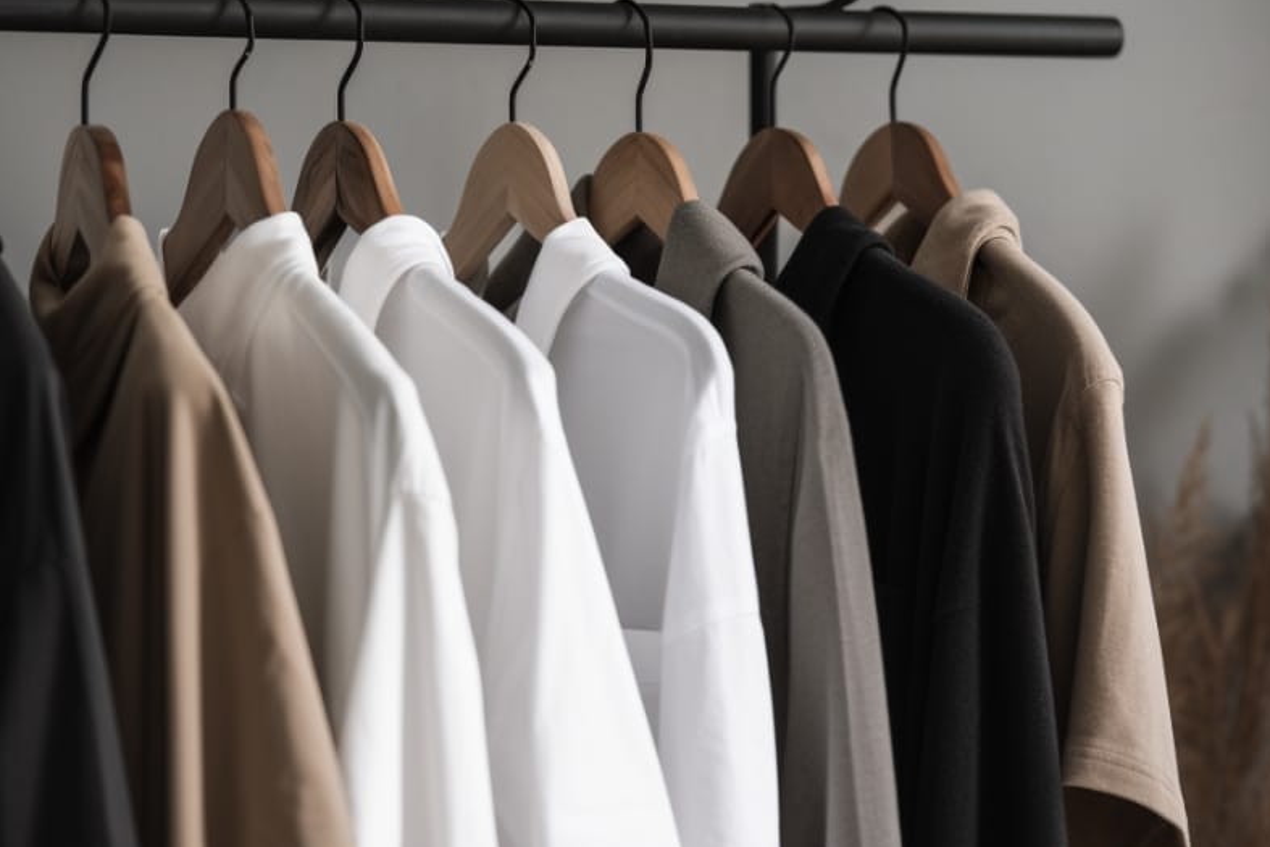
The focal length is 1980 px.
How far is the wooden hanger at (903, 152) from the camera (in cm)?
145.8
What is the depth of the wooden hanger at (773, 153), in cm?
142.6
